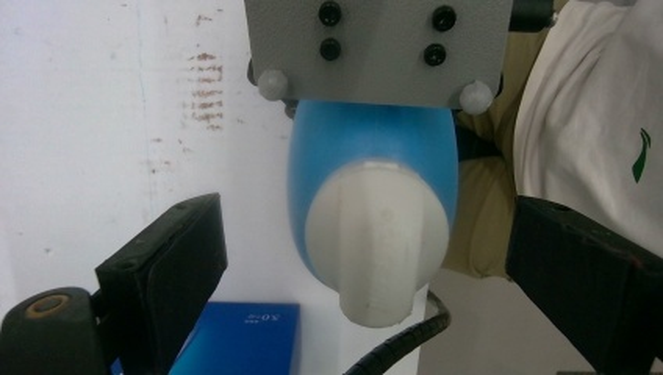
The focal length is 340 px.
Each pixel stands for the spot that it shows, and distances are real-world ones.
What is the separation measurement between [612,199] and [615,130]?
7.2 cm

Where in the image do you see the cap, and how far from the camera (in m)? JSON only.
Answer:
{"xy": [376, 250], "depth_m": 0.076}

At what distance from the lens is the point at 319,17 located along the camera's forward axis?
0.241ft

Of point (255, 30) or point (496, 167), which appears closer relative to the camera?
point (255, 30)

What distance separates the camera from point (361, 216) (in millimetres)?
78

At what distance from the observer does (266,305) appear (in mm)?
369

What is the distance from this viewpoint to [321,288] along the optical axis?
37.4cm

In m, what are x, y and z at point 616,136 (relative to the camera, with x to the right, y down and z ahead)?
(0.294, -0.053, 0.347)

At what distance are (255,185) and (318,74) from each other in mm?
280

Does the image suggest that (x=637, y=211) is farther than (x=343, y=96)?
Yes

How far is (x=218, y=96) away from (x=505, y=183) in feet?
1.28

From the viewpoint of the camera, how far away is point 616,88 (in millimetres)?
346

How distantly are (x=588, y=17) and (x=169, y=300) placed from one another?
0.51 meters

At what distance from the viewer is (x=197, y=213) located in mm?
83

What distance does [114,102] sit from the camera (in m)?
0.33

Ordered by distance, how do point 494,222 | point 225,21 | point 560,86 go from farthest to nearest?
point 494,222
point 560,86
point 225,21

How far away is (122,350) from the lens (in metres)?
0.06

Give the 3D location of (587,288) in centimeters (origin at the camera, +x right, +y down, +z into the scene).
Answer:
(5.4, 2.1, 7.1)
